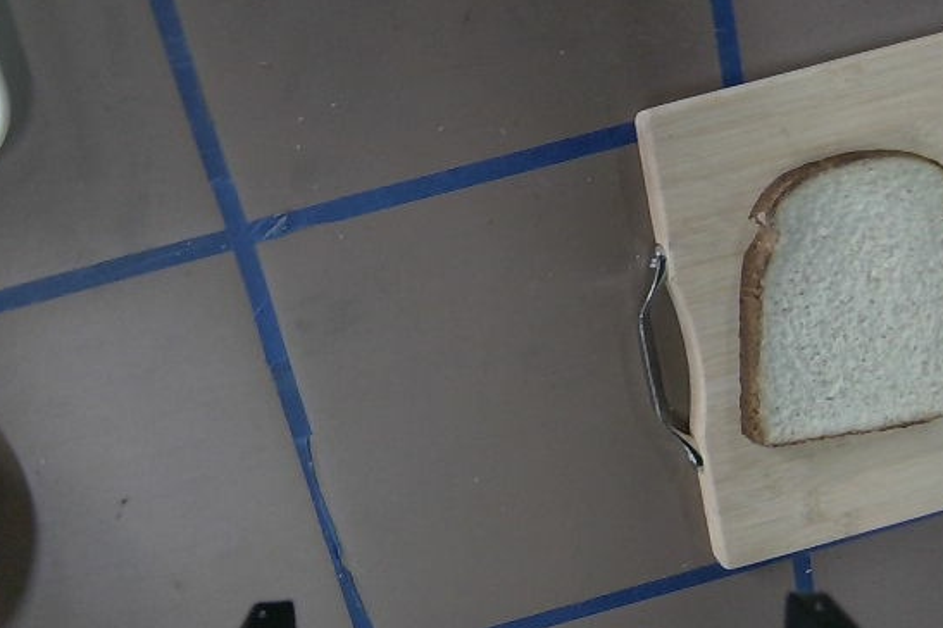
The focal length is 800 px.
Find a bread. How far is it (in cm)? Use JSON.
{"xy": [854, 271], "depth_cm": 37.7}
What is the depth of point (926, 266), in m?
0.379
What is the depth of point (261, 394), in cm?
38.5
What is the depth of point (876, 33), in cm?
36.8
